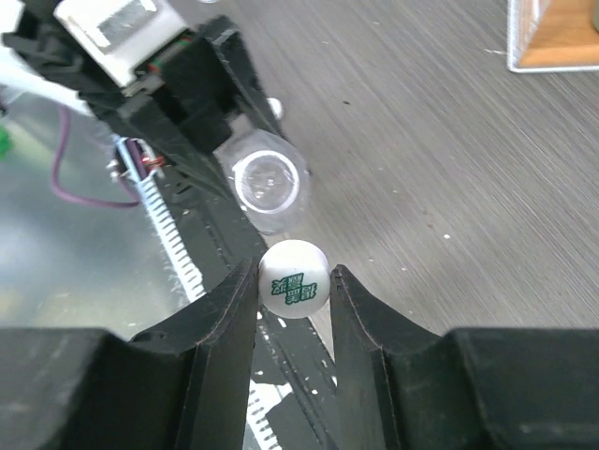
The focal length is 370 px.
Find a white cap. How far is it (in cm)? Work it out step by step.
Pixel: (294, 281)
Endpoints: (294, 240), (294, 318)
Size in the image = 318 - 240 = 78 px
True size ≈ 3.1 cm
Depth = focal length × true size / size in the image = 370 × 3.1 / 78 = 14.7 cm
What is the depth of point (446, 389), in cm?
3.9
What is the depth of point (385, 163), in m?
0.458
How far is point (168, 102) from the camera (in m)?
0.260
